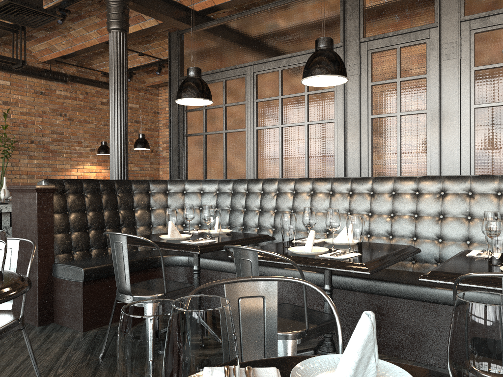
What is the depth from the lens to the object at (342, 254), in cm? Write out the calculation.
Opposite edges: (318, 255), (360, 255)
Real size across the view ≈ 22.5 cm
Apparent size = 360 − 318 = 42 px
Focal length ≈ 440 px
Depth = focal length × real size / apparent size = 440 × 22.5 / 42 = 235.7 cm
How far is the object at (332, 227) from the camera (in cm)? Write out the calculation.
Opposite edges: (333, 208), (333, 252)
Real size across the view ≈ 25.9 cm
Apparent size = 252 − 208 = 44 px
Depth = focal length × real size / apparent size = 440 × 25.9 / 44 = 259.0 cm
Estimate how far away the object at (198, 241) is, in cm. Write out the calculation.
Opposite edges: (181, 243), (214, 239)
Real size across the view ≈ 23.2 cm
Apparent size = √((214 − 181)² + (243 − 239)²) = 33 px
Depth = focal length × real size / apparent size = 440 × 23.2 / 33 = 309.3 cm
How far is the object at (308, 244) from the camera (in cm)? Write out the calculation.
Opposite edges: (289, 251), (315, 231)
Real size across the view ≈ 18.6 cm
Apparent size = √((315 − 289)² + (251 − 231)²) = 33 px
Depth = focal length × real size / apparent size = 440 × 18.6 / 33 = 248.0 cm
